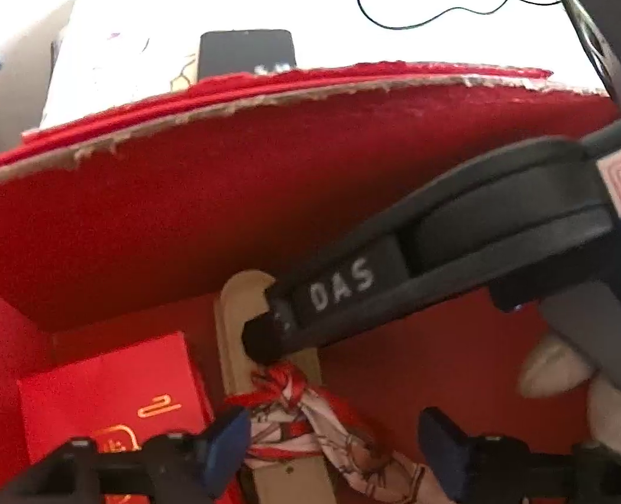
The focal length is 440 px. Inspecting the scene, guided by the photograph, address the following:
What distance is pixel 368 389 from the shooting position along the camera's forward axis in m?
0.20

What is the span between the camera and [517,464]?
0.255 feet

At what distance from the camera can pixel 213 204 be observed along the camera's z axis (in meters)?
0.16

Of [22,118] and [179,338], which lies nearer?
[179,338]

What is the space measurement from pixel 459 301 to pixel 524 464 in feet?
0.53

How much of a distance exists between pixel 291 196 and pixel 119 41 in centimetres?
27.6

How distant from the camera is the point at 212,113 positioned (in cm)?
11.6

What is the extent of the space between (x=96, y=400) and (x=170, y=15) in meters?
0.34

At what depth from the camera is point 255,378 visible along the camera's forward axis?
0.17m

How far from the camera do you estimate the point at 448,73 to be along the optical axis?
0.13 meters

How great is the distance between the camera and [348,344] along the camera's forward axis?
21.5 centimetres

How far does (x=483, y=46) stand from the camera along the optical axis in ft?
1.21

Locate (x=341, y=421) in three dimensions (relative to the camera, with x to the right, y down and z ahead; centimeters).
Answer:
(1.2, 6.5, 15.9)

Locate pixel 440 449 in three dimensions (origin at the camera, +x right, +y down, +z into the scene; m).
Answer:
(0.035, 0.054, 0.108)

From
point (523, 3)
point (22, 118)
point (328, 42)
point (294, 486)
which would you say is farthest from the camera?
point (22, 118)

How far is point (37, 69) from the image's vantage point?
1.462 feet

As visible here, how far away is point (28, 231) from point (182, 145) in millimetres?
63

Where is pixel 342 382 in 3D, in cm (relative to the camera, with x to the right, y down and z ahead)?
(1.5, 6.2, 20.5)

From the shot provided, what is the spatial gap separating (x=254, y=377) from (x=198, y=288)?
0.06 m

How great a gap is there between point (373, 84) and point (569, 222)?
7.8cm

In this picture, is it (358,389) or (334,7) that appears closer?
(358,389)

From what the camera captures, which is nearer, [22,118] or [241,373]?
[241,373]

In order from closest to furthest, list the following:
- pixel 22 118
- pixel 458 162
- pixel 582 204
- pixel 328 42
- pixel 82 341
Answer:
1. pixel 582 204
2. pixel 458 162
3. pixel 82 341
4. pixel 328 42
5. pixel 22 118
